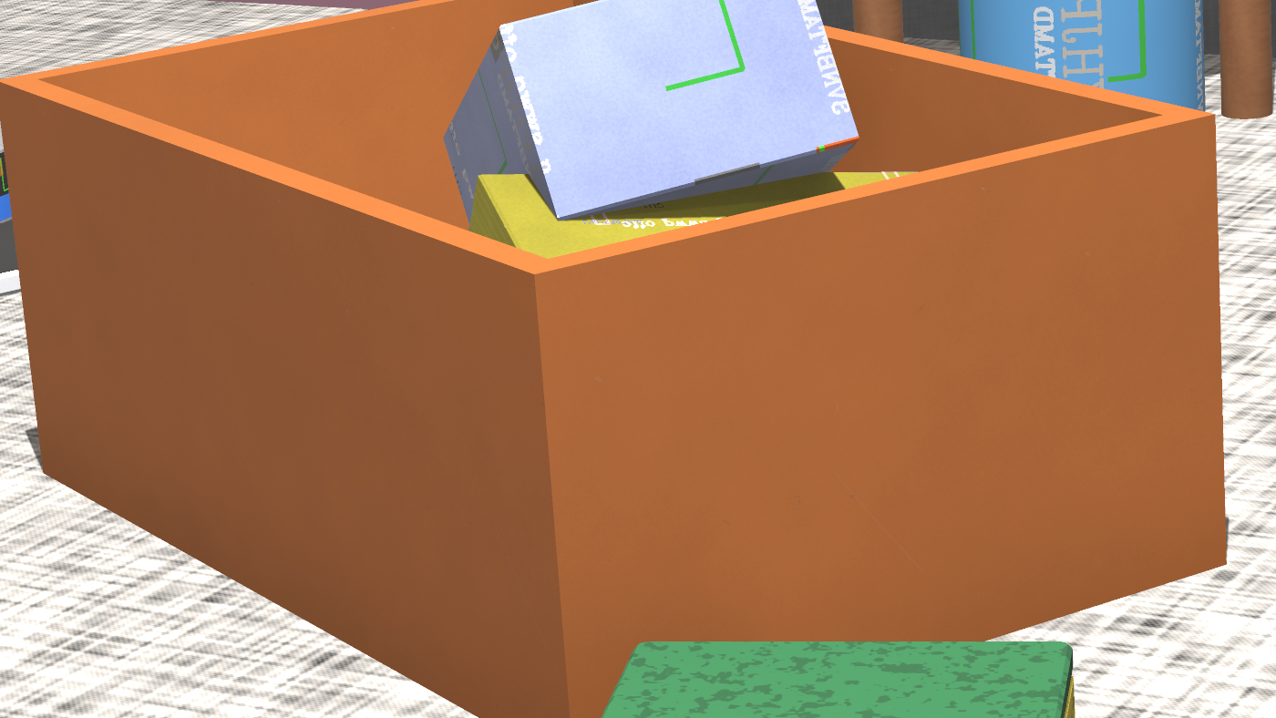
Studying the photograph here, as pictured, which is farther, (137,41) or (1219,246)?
(137,41)

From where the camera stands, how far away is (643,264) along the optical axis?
33.08 inches

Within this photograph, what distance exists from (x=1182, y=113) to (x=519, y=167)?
0.171 meters

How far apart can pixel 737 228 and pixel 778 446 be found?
5.5 cm

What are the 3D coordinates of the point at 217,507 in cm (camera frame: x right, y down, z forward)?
(-11.4, 4.0, 100.0)

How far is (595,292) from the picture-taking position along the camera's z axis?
2.738ft

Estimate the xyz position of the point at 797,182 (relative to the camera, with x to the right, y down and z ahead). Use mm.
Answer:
(42, -46, 973)

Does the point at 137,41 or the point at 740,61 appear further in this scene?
the point at 137,41

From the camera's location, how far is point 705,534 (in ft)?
2.840

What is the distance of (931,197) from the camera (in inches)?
34.70

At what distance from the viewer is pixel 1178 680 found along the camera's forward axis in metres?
0.887

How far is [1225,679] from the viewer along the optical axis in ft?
2.905

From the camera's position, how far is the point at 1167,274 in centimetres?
92.8

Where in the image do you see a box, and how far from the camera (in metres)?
(653,102), 0.944 metres

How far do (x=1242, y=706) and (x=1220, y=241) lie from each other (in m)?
0.414

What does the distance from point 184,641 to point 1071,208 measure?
25.5 cm

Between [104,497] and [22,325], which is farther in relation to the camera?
[22,325]

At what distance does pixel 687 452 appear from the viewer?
2.815ft
